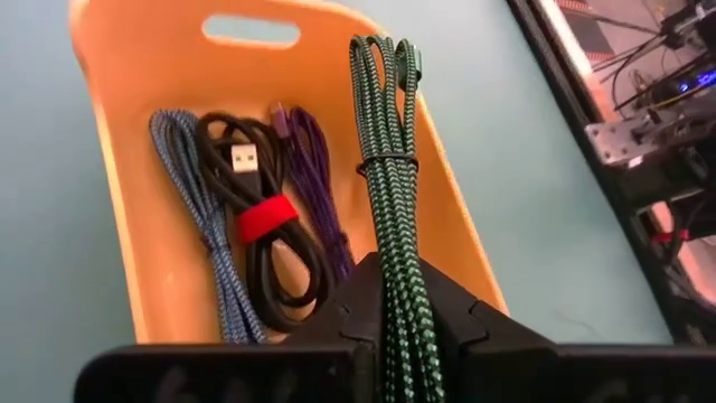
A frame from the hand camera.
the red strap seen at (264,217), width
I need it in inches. Something like 0.6 inches.
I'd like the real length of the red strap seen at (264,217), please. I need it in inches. My estimate is 1.2 inches.
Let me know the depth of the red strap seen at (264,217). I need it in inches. 7.3 inches or so.
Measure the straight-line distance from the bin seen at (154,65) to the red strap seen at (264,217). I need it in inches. About 3.5 inches apart.
